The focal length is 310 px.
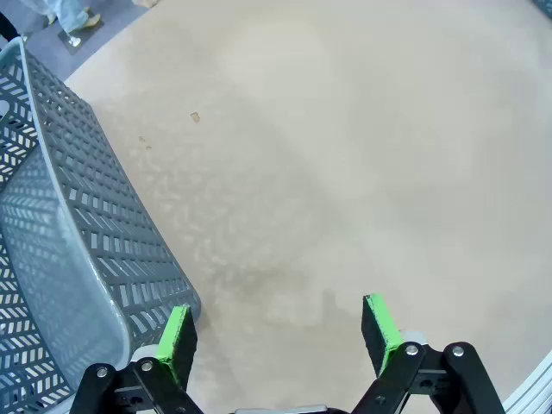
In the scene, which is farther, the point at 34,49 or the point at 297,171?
the point at 34,49

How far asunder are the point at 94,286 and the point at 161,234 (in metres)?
0.09

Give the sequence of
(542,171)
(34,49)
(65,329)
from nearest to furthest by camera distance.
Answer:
1. (542,171)
2. (65,329)
3. (34,49)

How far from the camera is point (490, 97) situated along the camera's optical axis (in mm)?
246

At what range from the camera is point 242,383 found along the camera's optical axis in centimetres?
23.6

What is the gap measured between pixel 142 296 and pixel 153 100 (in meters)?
0.21

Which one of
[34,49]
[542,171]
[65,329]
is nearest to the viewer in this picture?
[542,171]

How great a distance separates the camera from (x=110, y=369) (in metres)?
0.08

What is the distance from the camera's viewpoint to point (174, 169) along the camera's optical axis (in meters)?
0.27

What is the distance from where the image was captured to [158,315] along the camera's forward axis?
16.6cm

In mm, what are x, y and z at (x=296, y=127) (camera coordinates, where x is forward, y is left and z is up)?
(265, -19, 70)

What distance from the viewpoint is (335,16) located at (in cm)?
28.0

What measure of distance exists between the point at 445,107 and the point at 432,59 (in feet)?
0.18

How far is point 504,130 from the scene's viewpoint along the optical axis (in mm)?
240

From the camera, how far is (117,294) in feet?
0.46

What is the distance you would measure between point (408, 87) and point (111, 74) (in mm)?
322

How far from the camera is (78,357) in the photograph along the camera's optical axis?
0.25 metres

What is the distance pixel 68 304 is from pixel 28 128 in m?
0.21

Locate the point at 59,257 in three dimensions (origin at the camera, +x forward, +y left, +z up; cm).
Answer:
(27.3, 22.8, -5.3)

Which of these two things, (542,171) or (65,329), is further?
(65,329)

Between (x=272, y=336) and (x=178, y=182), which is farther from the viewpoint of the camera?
(x=178, y=182)

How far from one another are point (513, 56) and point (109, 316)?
51.2 cm

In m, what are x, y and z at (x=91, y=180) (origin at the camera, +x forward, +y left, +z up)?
(0.196, 0.131, 0.020)
